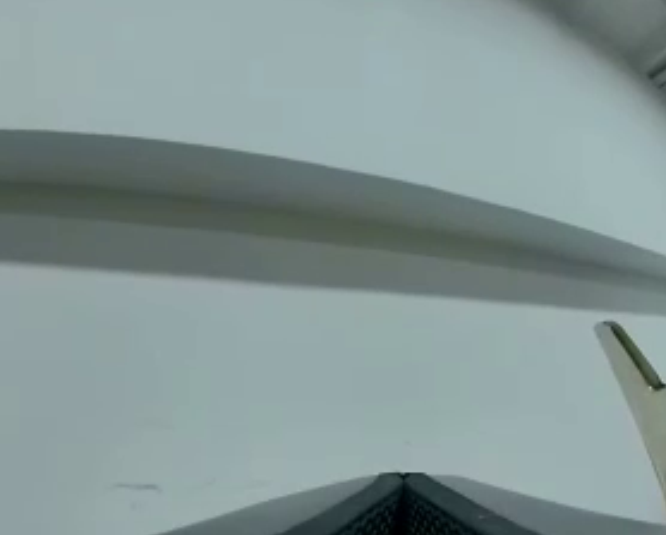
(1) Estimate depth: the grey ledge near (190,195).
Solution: Estimated at 27.0 inches.
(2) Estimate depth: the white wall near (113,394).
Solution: Estimated at 21.0 inches.
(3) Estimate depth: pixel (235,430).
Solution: Estimated at 22.0 inches.
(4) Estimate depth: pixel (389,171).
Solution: Estimated at 25.6 inches.
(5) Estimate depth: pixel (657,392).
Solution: Estimated at 6.2 inches.
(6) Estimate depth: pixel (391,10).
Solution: Estimated at 36.1 inches.
